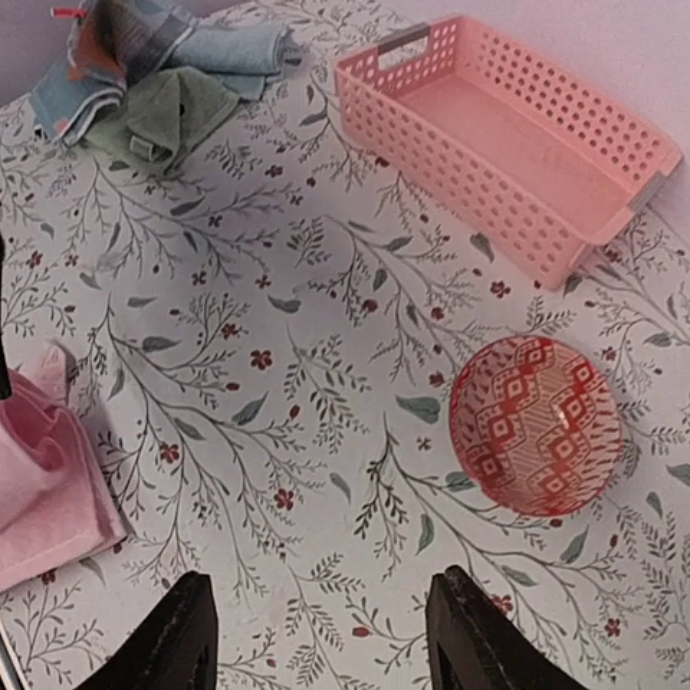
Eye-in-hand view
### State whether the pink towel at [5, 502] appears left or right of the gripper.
Left

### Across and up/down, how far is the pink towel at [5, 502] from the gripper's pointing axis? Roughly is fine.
Left by 20cm, then down by 12cm

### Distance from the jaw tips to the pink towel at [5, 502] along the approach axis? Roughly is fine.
Approximately 13cm

